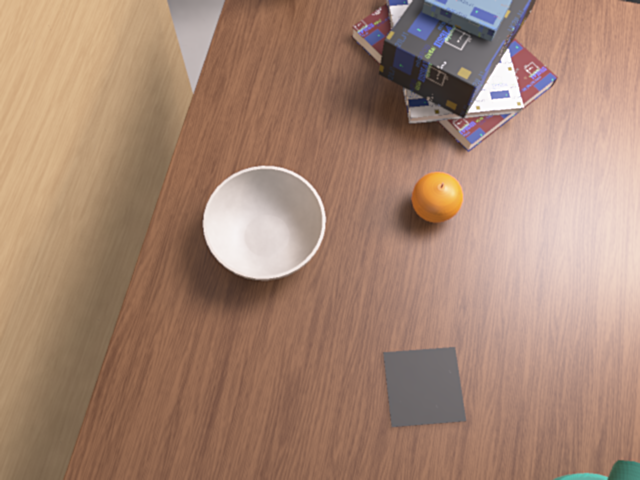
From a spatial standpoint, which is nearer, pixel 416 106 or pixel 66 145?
pixel 416 106

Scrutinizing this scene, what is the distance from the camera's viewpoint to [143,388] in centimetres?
75.6

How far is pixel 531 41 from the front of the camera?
93.1cm

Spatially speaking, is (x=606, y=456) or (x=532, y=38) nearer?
(x=606, y=456)

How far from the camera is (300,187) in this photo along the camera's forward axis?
0.81 metres

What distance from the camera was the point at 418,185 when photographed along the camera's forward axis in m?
0.80

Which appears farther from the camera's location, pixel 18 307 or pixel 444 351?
pixel 18 307

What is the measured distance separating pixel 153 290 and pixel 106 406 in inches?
5.45

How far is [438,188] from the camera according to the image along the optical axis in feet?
2.59

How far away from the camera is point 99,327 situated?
3.957 ft

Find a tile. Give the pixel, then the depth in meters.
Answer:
(424, 387), 0.759 meters

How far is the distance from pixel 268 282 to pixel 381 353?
0.15m

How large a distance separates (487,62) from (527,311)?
29.3 centimetres

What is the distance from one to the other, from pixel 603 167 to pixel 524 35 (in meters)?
0.22

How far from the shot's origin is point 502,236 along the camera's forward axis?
828 mm

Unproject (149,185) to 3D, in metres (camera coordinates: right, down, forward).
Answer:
(-0.327, -0.105, 1.312)

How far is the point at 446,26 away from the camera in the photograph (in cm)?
81.2

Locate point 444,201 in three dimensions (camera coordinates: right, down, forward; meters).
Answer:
(0.143, -0.044, 0.787)
